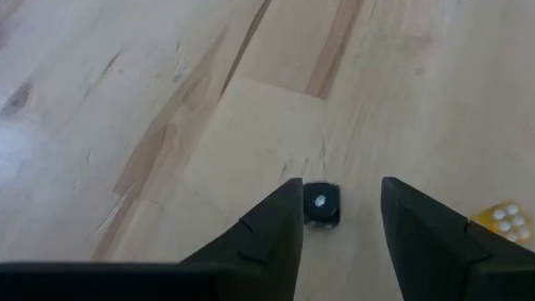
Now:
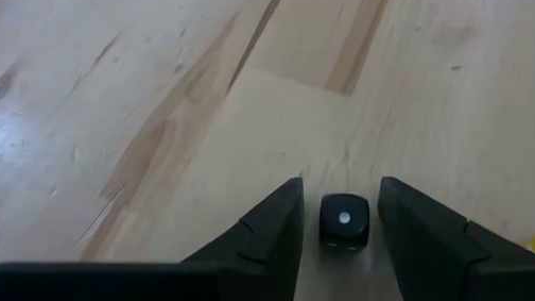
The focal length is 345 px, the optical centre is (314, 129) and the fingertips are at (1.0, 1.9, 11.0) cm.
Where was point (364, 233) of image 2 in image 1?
[336, 214]
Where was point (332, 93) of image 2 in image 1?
[311, 97]
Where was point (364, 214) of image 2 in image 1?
[336, 198]
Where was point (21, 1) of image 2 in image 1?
[30, 20]
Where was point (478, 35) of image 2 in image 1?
[437, 42]
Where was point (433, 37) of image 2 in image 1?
[398, 45]
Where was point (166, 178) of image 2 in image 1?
[169, 174]
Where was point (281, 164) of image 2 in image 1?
[269, 160]
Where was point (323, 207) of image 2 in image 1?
[304, 196]
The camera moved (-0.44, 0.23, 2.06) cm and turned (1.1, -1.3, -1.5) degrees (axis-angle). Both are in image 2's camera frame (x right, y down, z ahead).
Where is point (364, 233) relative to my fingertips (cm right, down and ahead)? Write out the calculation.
Match in image 1: (336, 214)
Lens distortion: small
Without the rotation = (336, 214) rotated by (-1.1, 1.3, 1.5) degrees = (342, 222)
Shift in x = 342 − 364 = -22 px
Pixels from centre = 342 − 314 = 28 px
Depth = (focal length × move right − pixels from centre × move ahead) / shift = (345 × (-0.44) − 28 × 2.06) / (-22) = (-151.8 − 57.68) / (-22) = -209.48 / (-22) = 9.5 cm
Right of the camera = (x − centre x) × depth / focal length = (364 − 314) × 9.5 / 345 = 1.4 cm
Down from the camera = (y − centre y) × depth / focal length = (233 − 129) × 9.5 / 345 = 2.9 cm
From the fingertips = (right, down, depth) − fingertips = (1.4, 2.9, 9.5) − (1.0, 1.9, 11.0) = (0.4, 1.0, -1.5) cm
Between the fingers? yes
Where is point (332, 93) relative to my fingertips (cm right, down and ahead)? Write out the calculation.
Match in image 1: (311, 97)
Lens distortion: small
Without the rotation = (311, 97) rotated by (-1.1, 1.3, 1.5) degrees = (320, 104)
Shift in x = 320 − 332 = -12 px
Pixels from centre = 320 − 314 = 6 px
Depth = (focal length × move right − pixels from centre × move ahead) / shift = (345 × (-0.44) − 6 × 2.06) / (-12) = (-151.8 − 12.36) / (-12) = -164.16 / (-12) = 13.7 cm
Right of the camera = (x − centre x) × depth / focal length = (332 − 314) × 13.7 / 345 = 0.7 cm
Down from the camera = (y − centre y) × depth / focal length = (93 − 129) × 13.7 / 345 = -1.4 cm
From the fingertips = (right, down, depth) − fingertips = (0.7, -1.4, 13.7) − (1.0, 1.9, 11.0) = (-0.3, -3.3, 2.7) cm
Between the fingers? no
